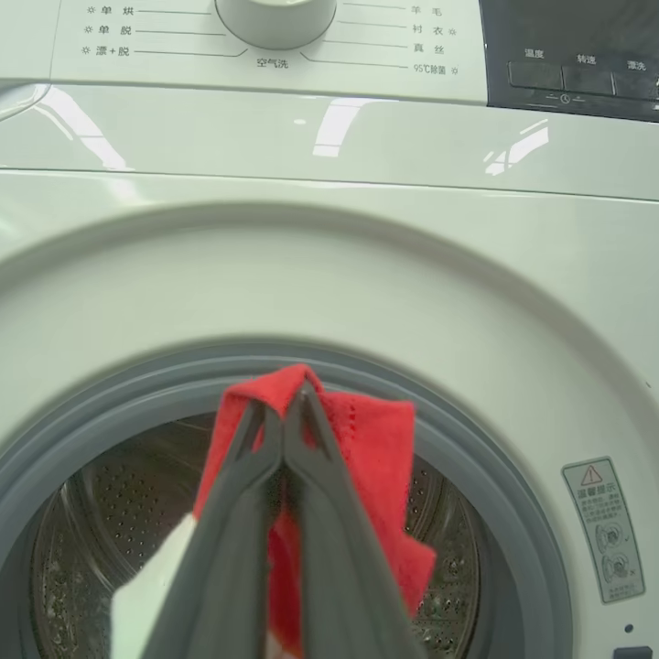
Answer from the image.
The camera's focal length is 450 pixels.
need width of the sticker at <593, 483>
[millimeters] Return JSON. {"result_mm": 23}
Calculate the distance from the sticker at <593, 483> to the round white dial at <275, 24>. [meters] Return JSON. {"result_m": 0.263}
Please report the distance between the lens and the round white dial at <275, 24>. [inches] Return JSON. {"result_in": 7.5}
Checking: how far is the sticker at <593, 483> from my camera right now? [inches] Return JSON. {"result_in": 8.5}
